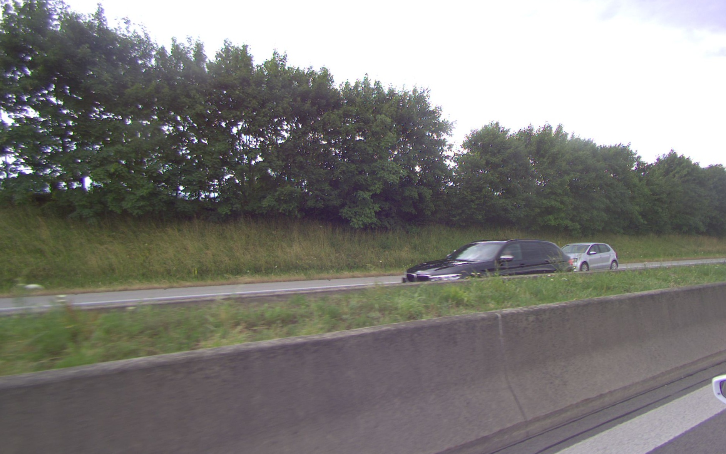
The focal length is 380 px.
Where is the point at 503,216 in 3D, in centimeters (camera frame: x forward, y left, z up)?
(3544, -1318, 89)

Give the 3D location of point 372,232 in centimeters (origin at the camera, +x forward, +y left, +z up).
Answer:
(2489, -64, -33)

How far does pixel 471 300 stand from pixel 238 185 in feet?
61.6

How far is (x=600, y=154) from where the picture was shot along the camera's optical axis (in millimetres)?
40124

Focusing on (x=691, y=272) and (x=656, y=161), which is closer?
(x=691, y=272)

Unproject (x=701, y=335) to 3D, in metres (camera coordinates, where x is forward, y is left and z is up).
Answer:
(4.64, -4.15, -1.28)

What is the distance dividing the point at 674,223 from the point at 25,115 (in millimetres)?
65235

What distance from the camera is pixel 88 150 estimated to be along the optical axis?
55.4 ft

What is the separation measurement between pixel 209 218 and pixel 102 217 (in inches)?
197

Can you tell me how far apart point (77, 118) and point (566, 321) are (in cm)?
2176

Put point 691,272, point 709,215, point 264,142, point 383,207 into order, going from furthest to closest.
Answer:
1. point 709,215
2. point 383,207
3. point 264,142
4. point 691,272

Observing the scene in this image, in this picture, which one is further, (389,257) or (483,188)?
(483,188)

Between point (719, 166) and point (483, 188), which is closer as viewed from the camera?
point (483, 188)

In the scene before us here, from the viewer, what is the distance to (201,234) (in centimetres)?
1984

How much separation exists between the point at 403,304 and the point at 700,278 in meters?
5.24

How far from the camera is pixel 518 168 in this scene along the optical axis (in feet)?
104

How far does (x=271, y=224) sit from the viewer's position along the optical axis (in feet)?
74.1

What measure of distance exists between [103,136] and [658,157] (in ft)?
203

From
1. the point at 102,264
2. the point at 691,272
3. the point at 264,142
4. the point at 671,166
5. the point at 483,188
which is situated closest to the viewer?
the point at 691,272

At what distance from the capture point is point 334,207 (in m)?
25.0

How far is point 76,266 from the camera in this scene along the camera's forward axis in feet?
49.6

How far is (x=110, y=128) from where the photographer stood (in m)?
17.4

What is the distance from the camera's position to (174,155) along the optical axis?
19806 mm
